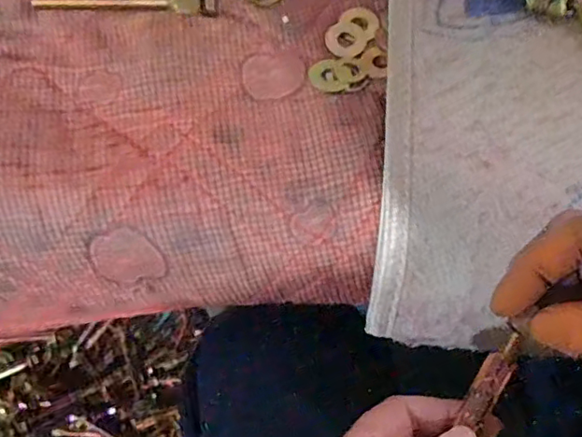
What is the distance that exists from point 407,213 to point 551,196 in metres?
0.077

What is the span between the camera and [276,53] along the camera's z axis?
336 mm

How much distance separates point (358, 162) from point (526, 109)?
0.098 m

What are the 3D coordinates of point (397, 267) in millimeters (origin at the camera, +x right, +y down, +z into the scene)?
(55, 25, 284)

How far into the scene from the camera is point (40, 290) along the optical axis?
33.1cm

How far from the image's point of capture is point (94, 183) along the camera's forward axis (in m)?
0.300

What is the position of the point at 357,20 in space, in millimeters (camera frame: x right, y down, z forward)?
(41, -120, 345)

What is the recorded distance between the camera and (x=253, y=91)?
322 millimetres

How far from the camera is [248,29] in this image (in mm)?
344

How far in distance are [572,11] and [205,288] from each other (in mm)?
267

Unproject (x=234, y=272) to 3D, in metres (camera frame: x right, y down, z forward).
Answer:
(-0.030, 0.029, 0.308)

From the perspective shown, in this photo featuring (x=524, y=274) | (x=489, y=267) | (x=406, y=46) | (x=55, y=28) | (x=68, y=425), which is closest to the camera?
(x=524, y=274)

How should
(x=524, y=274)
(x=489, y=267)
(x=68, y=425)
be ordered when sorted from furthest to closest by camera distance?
(x=68, y=425)
(x=489, y=267)
(x=524, y=274)

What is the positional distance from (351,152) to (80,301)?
0.179 meters

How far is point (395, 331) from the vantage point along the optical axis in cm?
28.6

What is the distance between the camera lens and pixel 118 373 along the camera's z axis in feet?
2.366

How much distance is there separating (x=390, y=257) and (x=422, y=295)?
0.026 metres

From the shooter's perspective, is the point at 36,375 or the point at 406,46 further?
the point at 36,375

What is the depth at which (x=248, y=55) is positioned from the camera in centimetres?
33.4

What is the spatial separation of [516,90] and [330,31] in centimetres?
11.5

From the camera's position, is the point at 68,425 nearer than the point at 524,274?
No

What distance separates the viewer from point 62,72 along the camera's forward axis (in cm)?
33.3

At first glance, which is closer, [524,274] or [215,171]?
[524,274]
